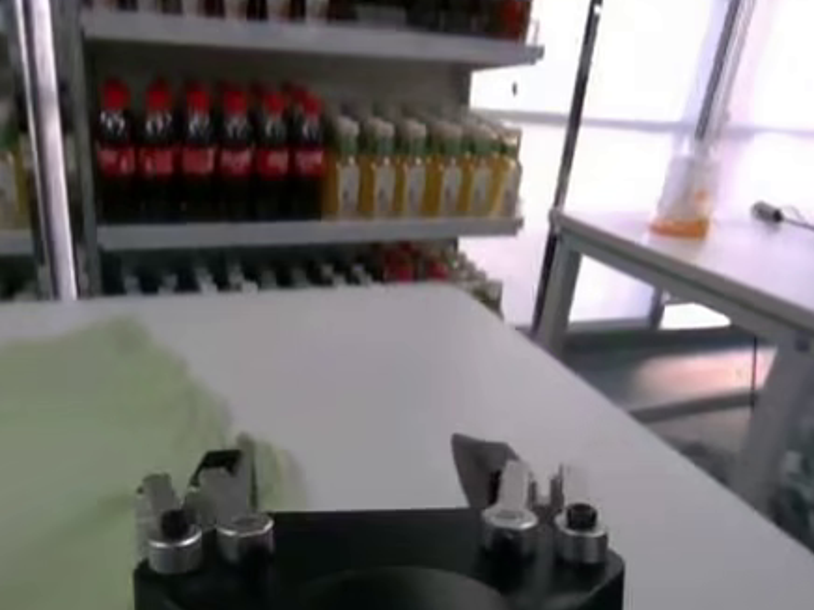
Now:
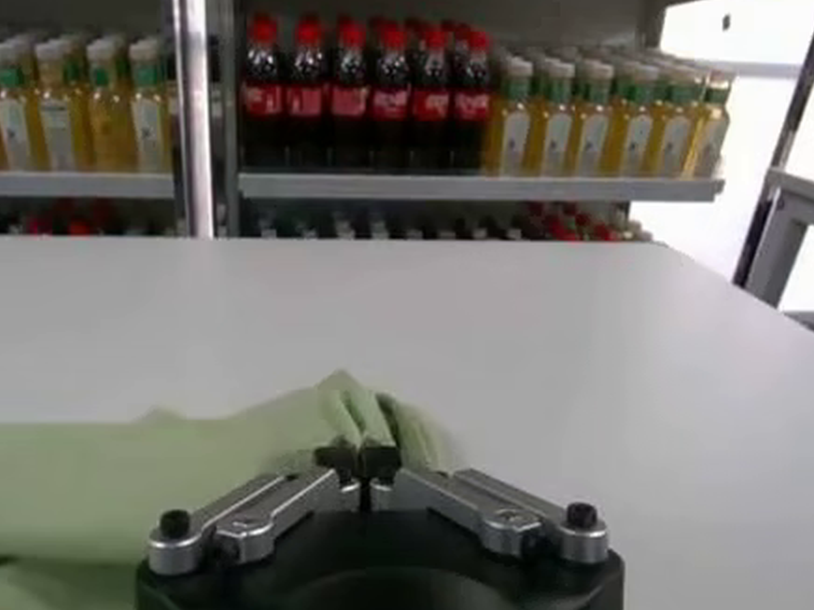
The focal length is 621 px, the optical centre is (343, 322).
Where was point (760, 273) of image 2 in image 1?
[553, 295]
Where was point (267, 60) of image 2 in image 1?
[119, 123]
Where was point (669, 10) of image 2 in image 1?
[474, 73]
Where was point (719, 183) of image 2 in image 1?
[520, 220]
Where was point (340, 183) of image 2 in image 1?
[195, 233]
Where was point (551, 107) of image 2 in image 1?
[378, 161]
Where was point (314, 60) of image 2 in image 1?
[164, 122]
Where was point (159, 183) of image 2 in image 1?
[17, 239]
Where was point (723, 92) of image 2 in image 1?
[514, 146]
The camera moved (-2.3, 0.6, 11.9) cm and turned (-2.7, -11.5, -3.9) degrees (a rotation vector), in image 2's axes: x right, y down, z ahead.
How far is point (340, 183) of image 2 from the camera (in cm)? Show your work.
Same point in image 1: (195, 233)
Lens distortion: small
With the camera's turn undone = (195, 233) rotated by (2.7, 11.5, 3.9) degrees = (329, 200)
Parallax in y = 200 - 183 = 17 px
Pixels from centre = 200 - 322 = -122 px
Depth = (focal length × move down - pixels from centre × move ahead) / parallax = (621 × 0.6 - (-122) × 11.9) / 17 = (372.6 - (-1451.8)) / 17 = 1824.4 / 17 = 107.3 cm
